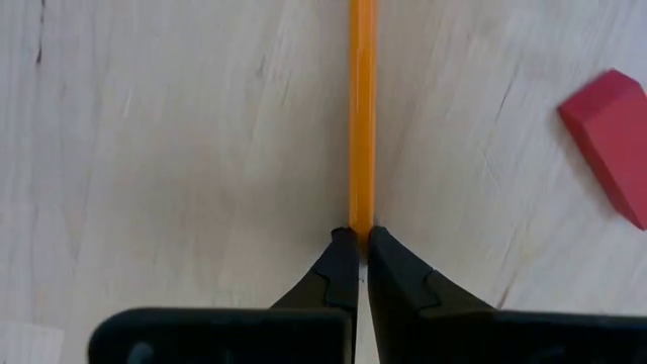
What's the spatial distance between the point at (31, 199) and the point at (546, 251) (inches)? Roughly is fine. 6in
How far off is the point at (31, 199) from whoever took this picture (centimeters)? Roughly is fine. 9cm
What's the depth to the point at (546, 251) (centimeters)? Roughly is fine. 10cm
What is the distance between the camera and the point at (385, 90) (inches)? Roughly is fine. 3in
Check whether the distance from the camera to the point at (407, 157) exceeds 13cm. nope
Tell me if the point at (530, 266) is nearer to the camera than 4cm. nope
